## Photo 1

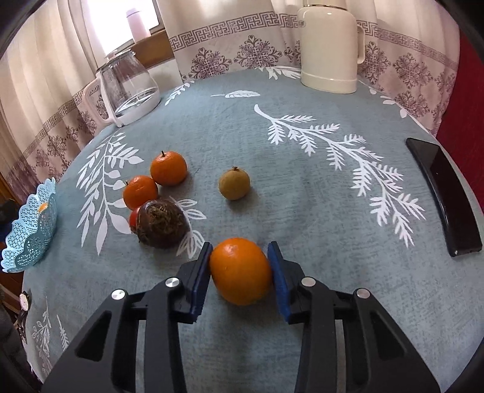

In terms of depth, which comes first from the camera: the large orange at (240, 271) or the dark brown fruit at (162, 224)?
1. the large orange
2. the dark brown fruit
1
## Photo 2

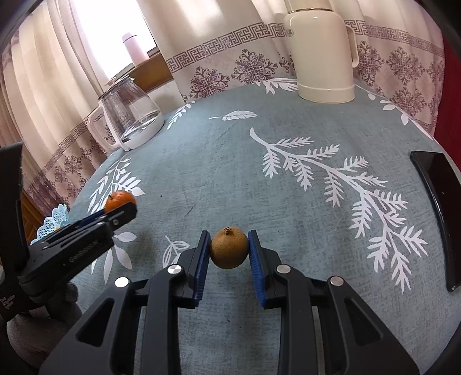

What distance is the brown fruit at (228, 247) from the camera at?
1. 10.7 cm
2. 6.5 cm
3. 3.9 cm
1
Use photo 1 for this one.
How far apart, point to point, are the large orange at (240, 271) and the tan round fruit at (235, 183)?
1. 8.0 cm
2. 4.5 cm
1
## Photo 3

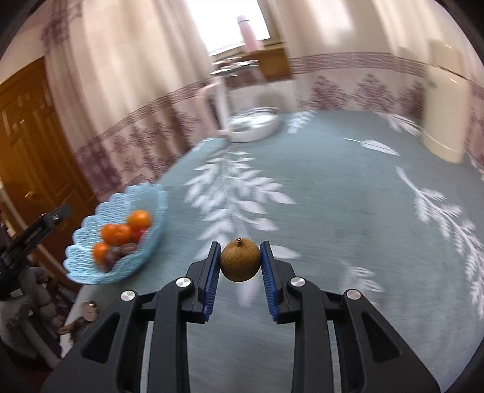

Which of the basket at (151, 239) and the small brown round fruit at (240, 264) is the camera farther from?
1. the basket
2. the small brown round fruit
1
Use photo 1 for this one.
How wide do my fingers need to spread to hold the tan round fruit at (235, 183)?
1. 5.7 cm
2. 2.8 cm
2
